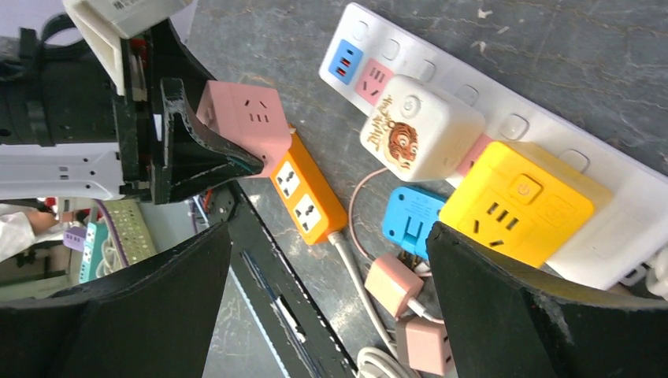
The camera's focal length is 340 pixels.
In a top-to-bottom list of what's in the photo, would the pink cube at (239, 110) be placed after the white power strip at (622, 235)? No.
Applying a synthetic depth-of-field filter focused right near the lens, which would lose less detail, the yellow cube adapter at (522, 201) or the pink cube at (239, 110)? The yellow cube adapter.
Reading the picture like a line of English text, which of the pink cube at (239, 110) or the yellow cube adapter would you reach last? The yellow cube adapter.
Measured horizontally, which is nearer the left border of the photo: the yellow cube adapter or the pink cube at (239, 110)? The pink cube.
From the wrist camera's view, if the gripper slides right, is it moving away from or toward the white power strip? Toward.
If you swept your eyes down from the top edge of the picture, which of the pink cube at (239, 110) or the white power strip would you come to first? The pink cube.
